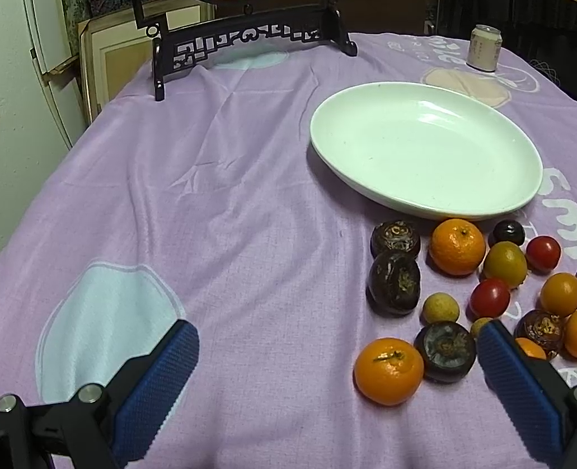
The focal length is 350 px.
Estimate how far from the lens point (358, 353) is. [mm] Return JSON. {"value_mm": 208}
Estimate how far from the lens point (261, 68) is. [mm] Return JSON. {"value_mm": 571}
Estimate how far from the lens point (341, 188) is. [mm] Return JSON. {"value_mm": 321}
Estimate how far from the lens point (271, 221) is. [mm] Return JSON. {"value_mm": 297}
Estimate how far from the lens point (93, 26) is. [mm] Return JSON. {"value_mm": 1100}
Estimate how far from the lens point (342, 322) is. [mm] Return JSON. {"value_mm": 227}
